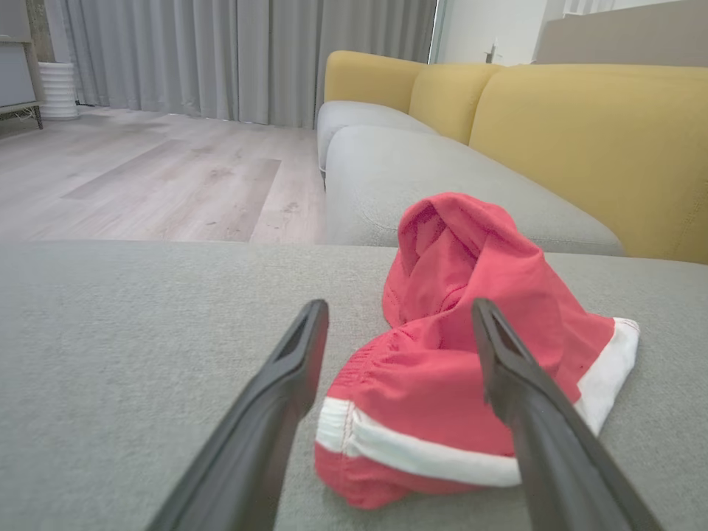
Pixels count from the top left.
The spot at pixel x=134, y=96 sits three hundred twenty-six centimetres from the camera.
The spot at pixel x=153, y=209 has a depth from the camera of one hundred forty-two centimetres.
The spot at pixel x=511, y=40 has a depth from the camera of one hundred eighty-five centimetres.
